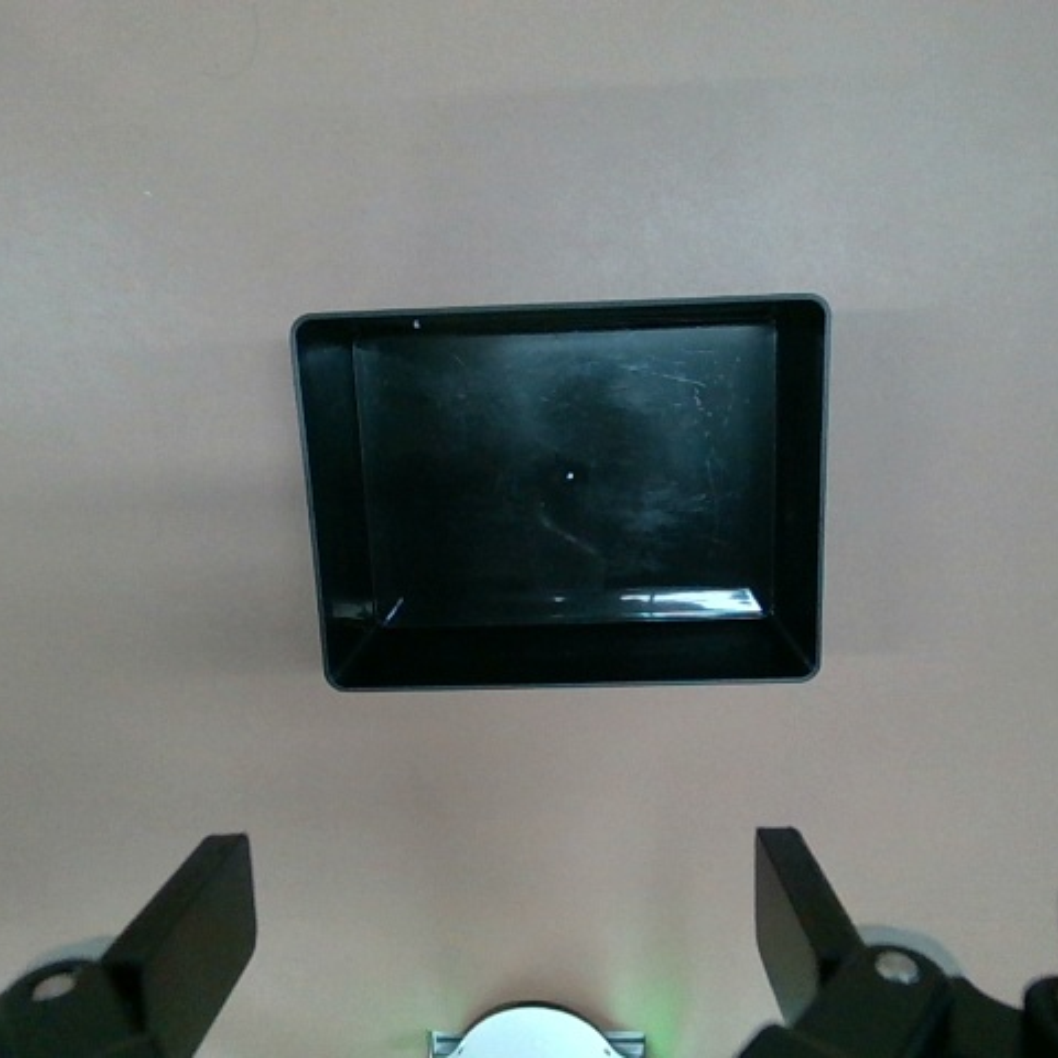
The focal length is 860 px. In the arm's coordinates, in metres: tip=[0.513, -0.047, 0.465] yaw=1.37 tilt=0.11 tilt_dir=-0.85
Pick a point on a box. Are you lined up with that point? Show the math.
Box: pixel (320, 492)
Spot straight below the gripper: (583, 482)
Gap right in the image ≈ -0.165 m
Gap up in the image ≈ 0.007 m
Image right, in the arm's axes = (cos(yaw), sin(yaw)) = (cos(1.37), sin(1.37)) = (0.199, 0.980)
Image up, in the arm's axes = (-sin(yaw), cos(yaw)) = (-0.980, 0.199)
Move = gap right * image right + gap up * image up = -0.165 * (0.199, 0.980) + 0.007 * (-0.980, 0.199) = (-0.040, -0.160) m
New position = tip + move = (0.513, -0.047) + (-0.040, -0.160) = (0.473, -0.207) m
Distance to move = sqrt((-0.040)^2 + (-0.160)^2) = 0.165 m
Lined up (within 0.02 m)? 0.165 >= 0.02, so no
